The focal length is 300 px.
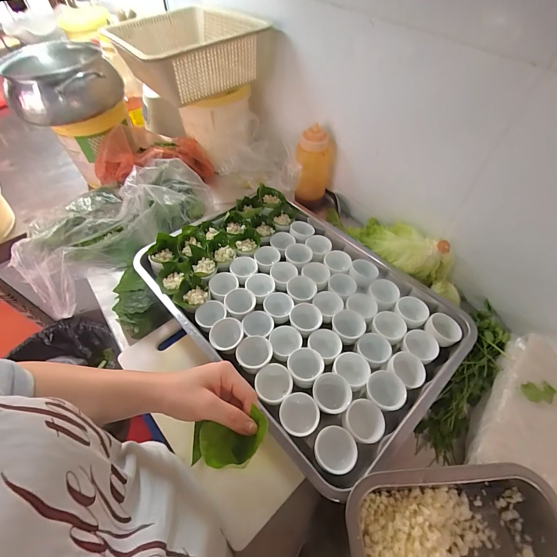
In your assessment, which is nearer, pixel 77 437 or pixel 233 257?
pixel 77 437

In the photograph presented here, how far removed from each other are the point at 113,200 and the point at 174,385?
1.681 ft

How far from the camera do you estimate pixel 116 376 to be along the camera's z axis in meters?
0.328

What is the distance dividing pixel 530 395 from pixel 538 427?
1.45 inches

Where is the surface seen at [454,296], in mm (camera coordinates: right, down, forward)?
(302, 30, 529)

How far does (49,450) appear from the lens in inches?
7.78

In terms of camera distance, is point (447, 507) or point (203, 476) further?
point (203, 476)

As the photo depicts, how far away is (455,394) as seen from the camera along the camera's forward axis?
0.438m

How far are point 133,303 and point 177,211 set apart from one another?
0.603 feet

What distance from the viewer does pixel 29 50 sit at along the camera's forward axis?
25.36 inches

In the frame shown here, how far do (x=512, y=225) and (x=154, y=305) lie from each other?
592mm

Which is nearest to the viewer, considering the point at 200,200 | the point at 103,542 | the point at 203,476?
the point at 103,542

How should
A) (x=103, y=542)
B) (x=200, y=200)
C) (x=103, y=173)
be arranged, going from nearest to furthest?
(x=103, y=542), (x=200, y=200), (x=103, y=173)

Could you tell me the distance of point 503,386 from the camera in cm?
41.7

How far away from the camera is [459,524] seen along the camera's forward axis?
1.040ft

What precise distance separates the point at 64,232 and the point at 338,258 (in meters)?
0.504

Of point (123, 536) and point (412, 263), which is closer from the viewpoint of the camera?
point (123, 536)

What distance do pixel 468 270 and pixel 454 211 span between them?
0.385ft

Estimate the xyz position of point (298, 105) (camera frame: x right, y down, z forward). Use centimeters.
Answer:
(4.7, -41.9, 73.0)

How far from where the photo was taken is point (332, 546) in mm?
354

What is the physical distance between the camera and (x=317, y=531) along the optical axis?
1.192 feet

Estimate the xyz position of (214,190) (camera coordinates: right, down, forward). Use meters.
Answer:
(-0.163, -0.225, 0.770)

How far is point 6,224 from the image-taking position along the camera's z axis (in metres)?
0.715
